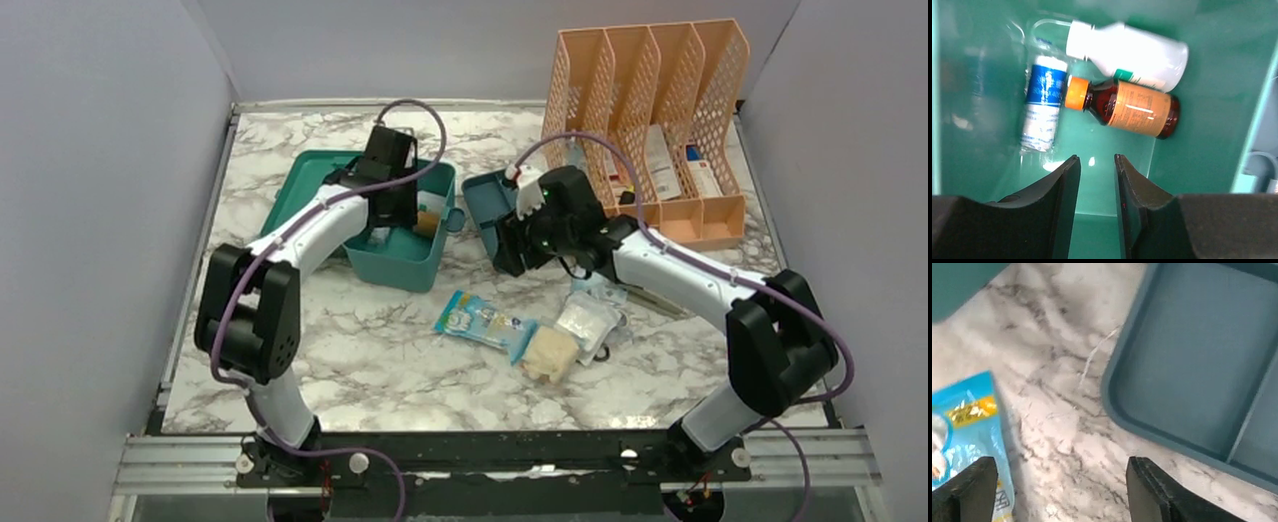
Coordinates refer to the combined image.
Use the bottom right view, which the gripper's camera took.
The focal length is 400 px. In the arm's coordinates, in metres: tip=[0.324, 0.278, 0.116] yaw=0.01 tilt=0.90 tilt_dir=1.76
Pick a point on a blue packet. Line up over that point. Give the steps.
Blue packet: at (942, 448)
Going straight down, the gripper lands at: (1101, 443)
Gap right in the image ≈ -0.098 m
Gap up in the image ≈ -0.002 m
Image right, in the arm's axes = (cos(yaw), sin(yaw)) = (cos(0.01), sin(0.01)) = (1.000, 0.010)
Image up, in the arm's axes = (-sin(yaw), cos(yaw)) = (-0.010, 1.000)
Move = gap right · image right + gap up · image up = -0.098 · (1.000, 0.010) + (-0.002) · (-0.010, 1.000) = (-0.098, -0.003) m
Target = tip + move = (0.324, 0.278) + (-0.098, -0.003) = (0.226, 0.275) m
Length of the move = √((-0.098)² + (-0.003)²) = 0.098 m
Lined up already (within 0.02 m)? 0.098 ≥ 0.02, so no
